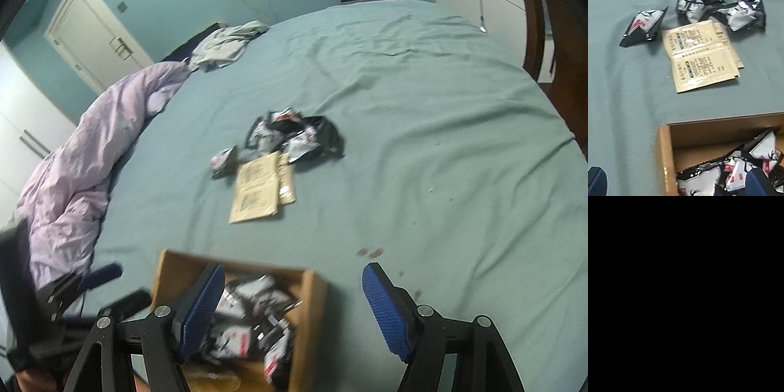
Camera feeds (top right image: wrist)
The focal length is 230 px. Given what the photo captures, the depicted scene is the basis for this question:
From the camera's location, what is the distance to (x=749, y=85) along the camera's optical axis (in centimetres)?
27.8

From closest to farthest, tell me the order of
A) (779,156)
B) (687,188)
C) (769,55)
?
1. (687,188)
2. (779,156)
3. (769,55)

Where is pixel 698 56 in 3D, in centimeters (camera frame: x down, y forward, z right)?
(-5.1, 28.1, 1.6)

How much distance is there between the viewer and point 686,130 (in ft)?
0.598

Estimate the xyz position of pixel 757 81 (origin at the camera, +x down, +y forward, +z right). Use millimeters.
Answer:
(-22, 282, 91)

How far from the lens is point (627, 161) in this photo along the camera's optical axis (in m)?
0.219

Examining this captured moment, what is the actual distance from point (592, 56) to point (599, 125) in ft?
0.314

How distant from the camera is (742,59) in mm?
295

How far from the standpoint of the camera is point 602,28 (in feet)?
0.974

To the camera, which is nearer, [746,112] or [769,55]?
[746,112]

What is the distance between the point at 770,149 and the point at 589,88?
0.209 m

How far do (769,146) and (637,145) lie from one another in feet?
0.438

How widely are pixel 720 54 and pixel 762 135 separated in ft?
0.383

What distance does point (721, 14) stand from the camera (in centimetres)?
30.1

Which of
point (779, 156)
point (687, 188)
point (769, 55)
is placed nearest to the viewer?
point (687, 188)

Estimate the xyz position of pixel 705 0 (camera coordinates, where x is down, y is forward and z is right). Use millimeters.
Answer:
(-141, 311, 29)

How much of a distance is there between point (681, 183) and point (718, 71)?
13.7 centimetres

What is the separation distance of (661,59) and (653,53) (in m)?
0.013

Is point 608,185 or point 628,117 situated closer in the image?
point 608,185

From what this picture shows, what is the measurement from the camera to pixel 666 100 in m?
0.256

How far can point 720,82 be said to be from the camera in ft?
0.902

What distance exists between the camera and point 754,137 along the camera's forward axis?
9.30 inches

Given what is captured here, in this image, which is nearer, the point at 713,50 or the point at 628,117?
the point at 628,117
